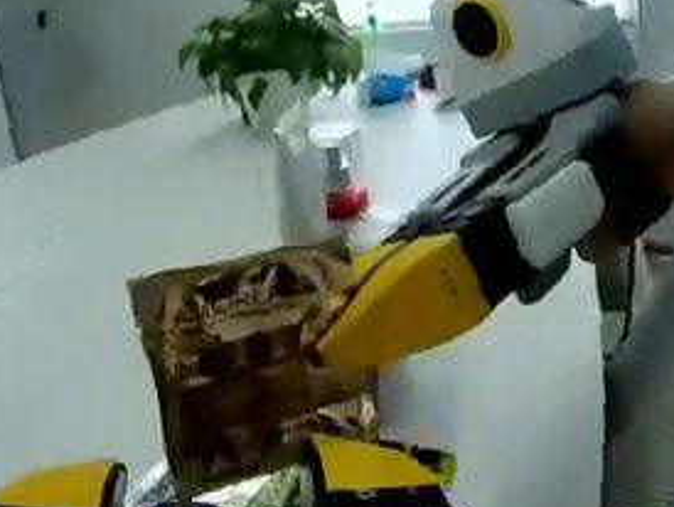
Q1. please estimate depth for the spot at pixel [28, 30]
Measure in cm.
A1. Roughly 298.0 cm from the viewpoint.

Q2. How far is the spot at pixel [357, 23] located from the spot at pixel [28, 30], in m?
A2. I get 2.387 m.

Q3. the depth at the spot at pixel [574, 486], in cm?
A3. About 25.5 cm.

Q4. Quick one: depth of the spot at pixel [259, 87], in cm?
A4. About 101.8 cm.

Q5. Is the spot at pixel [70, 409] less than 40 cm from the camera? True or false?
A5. true

